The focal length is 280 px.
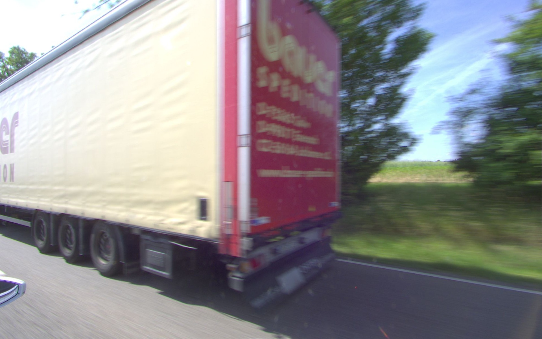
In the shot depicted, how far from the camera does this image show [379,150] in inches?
325

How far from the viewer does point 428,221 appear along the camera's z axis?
21.3ft

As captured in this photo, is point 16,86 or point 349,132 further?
point 16,86

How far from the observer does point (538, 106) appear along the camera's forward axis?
633 cm

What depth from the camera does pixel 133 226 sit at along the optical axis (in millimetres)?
3895

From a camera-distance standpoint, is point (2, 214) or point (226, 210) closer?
point (226, 210)

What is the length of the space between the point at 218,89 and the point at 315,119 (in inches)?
45.3

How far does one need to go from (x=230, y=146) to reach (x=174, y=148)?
0.89 m

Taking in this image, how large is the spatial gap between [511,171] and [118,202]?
7.93m

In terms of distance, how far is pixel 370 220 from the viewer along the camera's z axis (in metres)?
7.31

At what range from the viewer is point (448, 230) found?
20.3ft

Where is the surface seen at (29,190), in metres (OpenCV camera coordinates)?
(-5.26, 0.33, 6.03)

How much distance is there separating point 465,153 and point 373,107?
304 centimetres

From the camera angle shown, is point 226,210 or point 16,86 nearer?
point 226,210

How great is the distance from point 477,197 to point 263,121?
25.0 ft

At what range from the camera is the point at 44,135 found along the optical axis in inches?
222

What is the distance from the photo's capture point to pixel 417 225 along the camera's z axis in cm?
659

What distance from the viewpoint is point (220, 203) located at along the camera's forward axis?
290 centimetres

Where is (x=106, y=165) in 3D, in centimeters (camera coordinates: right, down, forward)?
(-251, -13, 422)

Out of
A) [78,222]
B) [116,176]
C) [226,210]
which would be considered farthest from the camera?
[78,222]

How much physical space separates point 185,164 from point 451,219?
6.04 metres

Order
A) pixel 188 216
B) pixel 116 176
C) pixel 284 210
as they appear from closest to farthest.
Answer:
1. pixel 284 210
2. pixel 188 216
3. pixel 116 176

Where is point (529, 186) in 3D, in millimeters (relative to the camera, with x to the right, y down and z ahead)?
(6123, 259, 6577)
